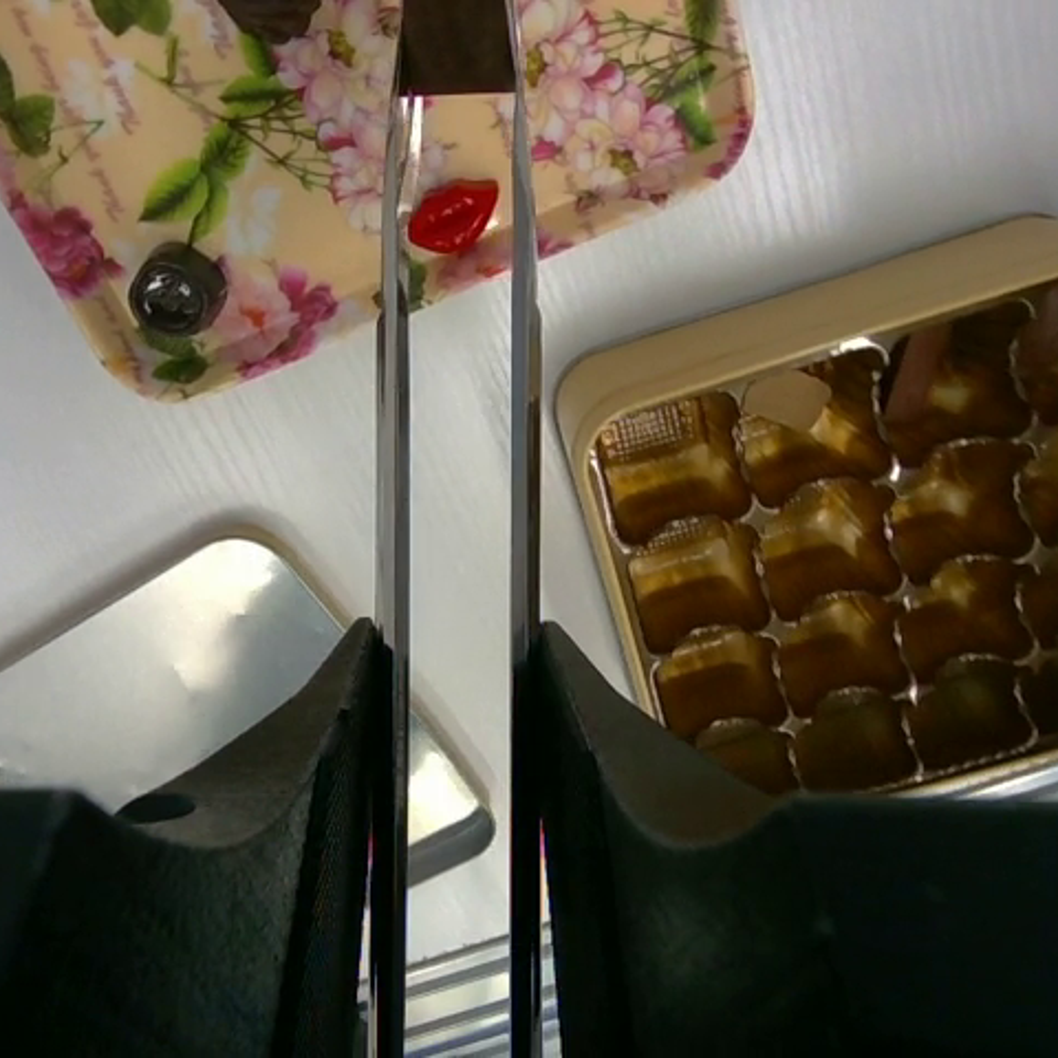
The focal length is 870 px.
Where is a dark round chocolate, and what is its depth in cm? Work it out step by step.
Position in the image: (177, 287)
Edges: (155, 331), (201, 253)
Apparent span = √((201 - 155)² + (331 - 253)²) = 91 px
Actual span ≈ 2.8 cm
Distance = focal length · actual span / apparent span = 870 · 2.8 / 91 = 26.8 cm
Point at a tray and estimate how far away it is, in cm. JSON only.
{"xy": [887, 571], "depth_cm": 28.2}
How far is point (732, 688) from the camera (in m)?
0.314
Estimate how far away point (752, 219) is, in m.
0.276
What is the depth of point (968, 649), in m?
0.302
